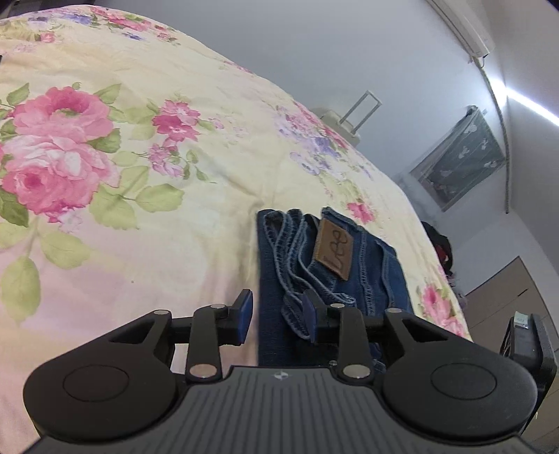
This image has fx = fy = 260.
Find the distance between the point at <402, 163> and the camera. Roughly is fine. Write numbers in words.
Two hundred twenty-six centimetres
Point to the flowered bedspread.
<139, 174>
